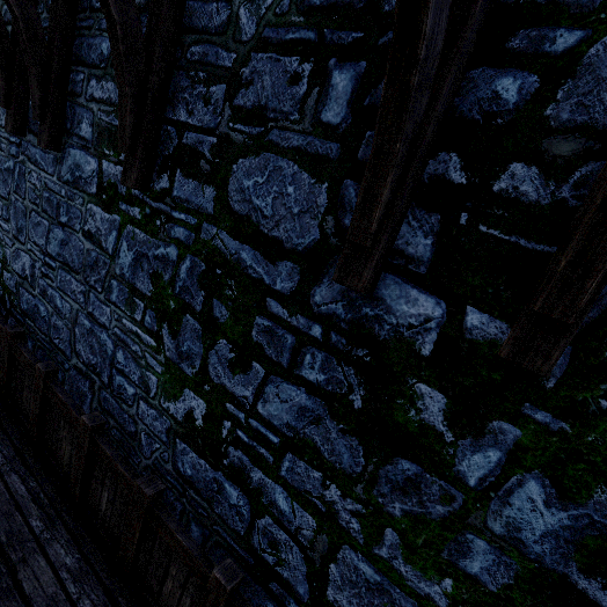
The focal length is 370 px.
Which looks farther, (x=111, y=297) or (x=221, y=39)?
(x=111, y=297)

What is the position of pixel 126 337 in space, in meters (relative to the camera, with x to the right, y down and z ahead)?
(-1.72, 0.34, 3.48)

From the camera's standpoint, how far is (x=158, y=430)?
3.27 metres

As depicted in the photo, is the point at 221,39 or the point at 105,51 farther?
the point at 105,51

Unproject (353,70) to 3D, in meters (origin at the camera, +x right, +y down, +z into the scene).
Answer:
(0.27, -1.28, 2.15)

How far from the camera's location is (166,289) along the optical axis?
10.2ft

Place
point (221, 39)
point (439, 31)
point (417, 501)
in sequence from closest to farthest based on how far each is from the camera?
point (439, 31)
point (417, 501)
point (221, 39)

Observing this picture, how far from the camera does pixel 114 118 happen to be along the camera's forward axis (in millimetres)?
3422

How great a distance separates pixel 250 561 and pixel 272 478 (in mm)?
759

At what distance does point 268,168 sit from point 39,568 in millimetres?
3785

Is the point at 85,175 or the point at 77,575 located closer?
the point at 77,575

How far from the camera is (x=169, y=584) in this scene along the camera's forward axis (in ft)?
9.15

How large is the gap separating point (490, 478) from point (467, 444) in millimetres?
184

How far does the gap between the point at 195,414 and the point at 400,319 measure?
6.23 ft

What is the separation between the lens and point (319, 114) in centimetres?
227

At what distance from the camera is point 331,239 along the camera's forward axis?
7.39ft

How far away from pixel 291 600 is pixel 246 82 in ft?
11.8

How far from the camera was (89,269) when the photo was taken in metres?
3.79

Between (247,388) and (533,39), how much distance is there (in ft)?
7.95

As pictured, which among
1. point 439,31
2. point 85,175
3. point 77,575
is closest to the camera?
point 439,31

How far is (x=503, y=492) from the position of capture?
180 centimetres

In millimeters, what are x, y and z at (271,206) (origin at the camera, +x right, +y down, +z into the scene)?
(-220, -632, 2485)

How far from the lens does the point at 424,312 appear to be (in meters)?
1.98
